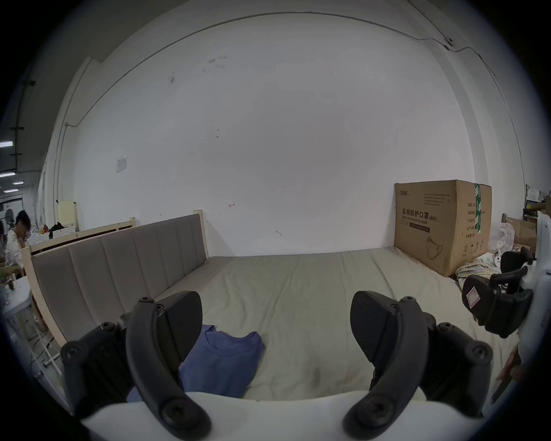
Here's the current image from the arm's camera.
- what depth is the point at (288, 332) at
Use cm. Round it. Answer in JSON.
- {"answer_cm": 43}
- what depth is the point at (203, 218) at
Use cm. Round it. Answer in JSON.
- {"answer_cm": 120}
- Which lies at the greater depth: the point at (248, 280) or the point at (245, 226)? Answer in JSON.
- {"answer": "point at (245, 226)"}
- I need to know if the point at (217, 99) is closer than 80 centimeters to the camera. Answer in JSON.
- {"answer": false}
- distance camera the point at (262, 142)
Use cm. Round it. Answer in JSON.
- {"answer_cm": 108}
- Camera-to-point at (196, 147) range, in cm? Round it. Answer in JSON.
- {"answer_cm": 112}
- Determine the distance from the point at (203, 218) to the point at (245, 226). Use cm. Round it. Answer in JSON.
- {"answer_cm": 35}
